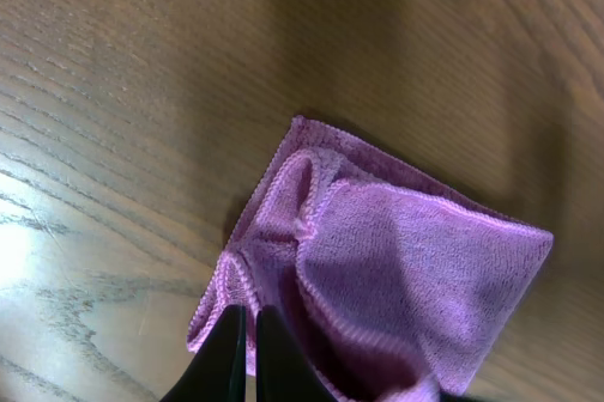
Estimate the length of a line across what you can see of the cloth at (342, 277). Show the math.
True size ≈ 14.6 cm
Edges: (236, 225), (489, 350)
Apparent size = √((489 − 236)² + (350 − 225)²) = 282 px
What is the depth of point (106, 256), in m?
0.17
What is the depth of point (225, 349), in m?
0.07
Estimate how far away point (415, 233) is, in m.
0.18
